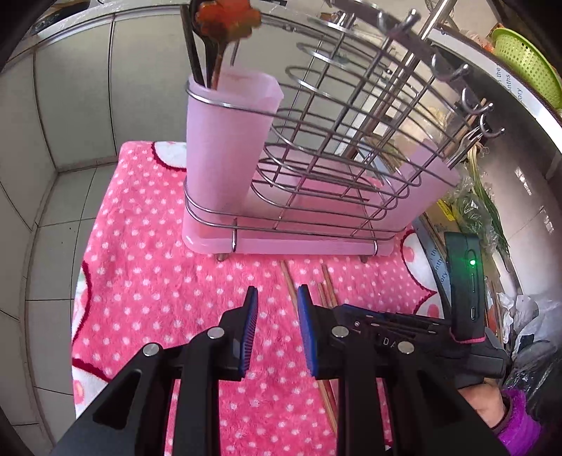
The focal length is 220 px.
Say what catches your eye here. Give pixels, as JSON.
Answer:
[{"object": "rack", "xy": [316, 168]}]

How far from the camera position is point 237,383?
0.519ft

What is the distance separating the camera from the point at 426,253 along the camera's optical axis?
0.39 m

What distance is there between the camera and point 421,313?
10.39 inches

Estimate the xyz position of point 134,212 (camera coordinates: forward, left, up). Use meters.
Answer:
(0.202, 0.162, 0.029)

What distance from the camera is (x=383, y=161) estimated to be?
45.6 cm

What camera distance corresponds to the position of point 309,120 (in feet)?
3.06

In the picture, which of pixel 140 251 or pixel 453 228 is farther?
pixel 453 228

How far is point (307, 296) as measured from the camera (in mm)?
108

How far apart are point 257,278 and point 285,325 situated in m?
0.06

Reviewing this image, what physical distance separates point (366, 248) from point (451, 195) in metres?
0.40

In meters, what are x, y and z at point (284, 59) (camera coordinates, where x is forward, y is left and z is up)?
(0.628, -0.021, 0.695)

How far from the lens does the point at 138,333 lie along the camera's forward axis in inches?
5.85

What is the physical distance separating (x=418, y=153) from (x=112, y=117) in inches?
38.76

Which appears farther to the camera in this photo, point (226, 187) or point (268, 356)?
point (268, 356)

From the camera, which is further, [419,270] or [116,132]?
[116,132]

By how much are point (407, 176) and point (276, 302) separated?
7.54 inches

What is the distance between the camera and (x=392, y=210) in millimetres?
221
